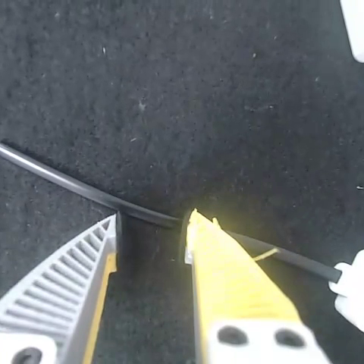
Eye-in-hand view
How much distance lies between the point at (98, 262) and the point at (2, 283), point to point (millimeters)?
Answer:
50 millimeters
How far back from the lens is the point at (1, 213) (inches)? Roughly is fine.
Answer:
5 inches
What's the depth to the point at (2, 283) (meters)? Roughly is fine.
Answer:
0.12 meters
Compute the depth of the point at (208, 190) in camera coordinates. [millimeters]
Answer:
132 millimeters
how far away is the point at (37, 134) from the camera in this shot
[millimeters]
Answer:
119 millimeters
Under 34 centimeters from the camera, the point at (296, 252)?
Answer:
yes
